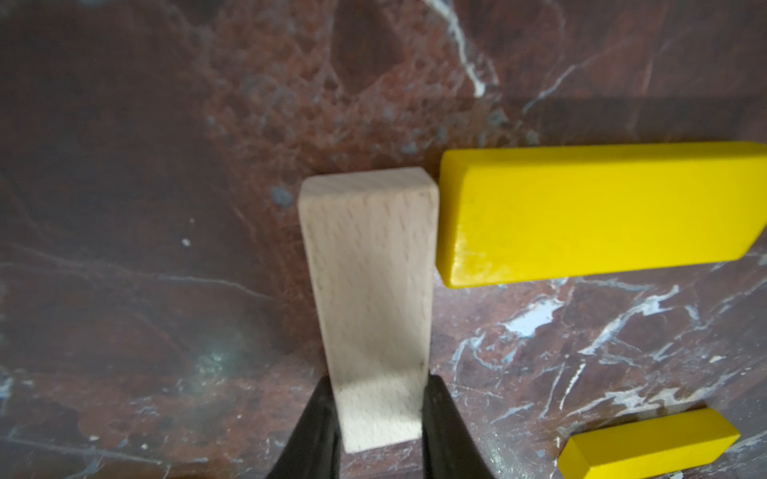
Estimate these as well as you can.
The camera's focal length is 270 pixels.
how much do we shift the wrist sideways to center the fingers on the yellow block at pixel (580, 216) Approximately 4.6 centimetres right.
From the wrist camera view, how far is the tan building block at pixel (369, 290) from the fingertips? approx 5.0 centimetres
